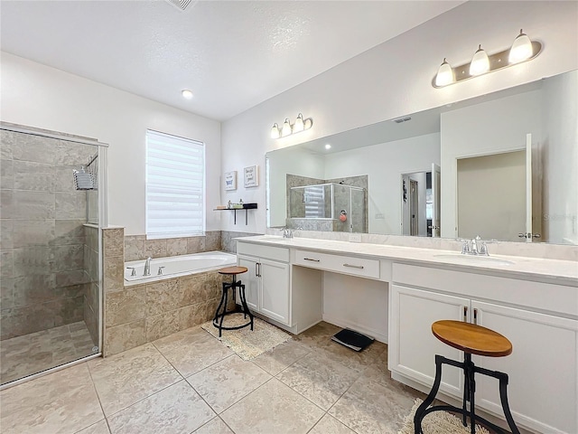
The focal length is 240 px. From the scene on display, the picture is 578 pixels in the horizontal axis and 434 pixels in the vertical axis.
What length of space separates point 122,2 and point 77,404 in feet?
8.65

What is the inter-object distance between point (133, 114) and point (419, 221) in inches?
132

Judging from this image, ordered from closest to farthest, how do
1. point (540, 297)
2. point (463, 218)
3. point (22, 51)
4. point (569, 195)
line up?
point (540, 297) → point (569, 195) → point (463, 218) → point (22, 51)

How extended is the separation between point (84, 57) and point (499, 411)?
13.1 feet

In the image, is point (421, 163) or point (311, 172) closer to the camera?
point (421, 163)

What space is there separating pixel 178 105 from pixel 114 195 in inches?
55.9

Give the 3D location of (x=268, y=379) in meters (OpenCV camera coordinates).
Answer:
(-0.14, 1.14, 1.69)

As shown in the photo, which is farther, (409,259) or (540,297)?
(409,259)

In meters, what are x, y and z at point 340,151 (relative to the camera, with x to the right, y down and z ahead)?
(0.53, -0.66, 2.44)

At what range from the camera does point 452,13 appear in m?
1.71

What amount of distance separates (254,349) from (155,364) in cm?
76

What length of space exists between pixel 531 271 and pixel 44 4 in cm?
337

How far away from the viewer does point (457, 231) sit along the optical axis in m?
1.75

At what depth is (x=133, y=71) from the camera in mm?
2459

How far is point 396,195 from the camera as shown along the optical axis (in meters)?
2.09

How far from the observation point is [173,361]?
1.91m

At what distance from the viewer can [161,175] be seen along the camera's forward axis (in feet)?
10.5

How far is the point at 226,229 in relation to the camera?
370 centimetres

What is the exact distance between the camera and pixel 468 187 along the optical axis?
1.73 metres

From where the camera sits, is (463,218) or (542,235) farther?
(463,218)

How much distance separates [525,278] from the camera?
3.75 feet

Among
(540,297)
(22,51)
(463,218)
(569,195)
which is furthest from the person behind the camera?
(22,51)

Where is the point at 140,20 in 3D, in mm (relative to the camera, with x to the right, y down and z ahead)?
(-1120, -1480, 1812)
